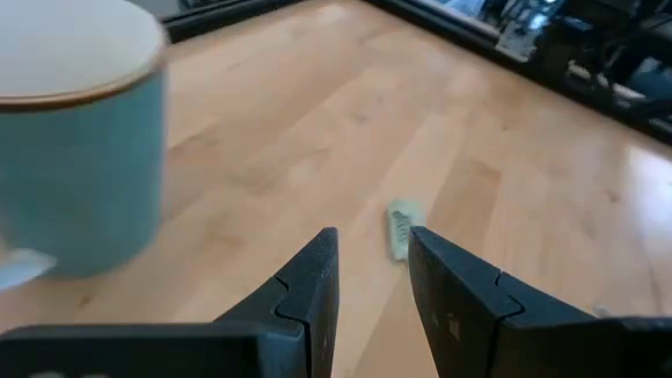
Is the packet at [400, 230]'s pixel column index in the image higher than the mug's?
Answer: yes
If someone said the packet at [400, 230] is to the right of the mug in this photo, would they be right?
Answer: yes
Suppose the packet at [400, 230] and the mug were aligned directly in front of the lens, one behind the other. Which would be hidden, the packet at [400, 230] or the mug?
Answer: the packet
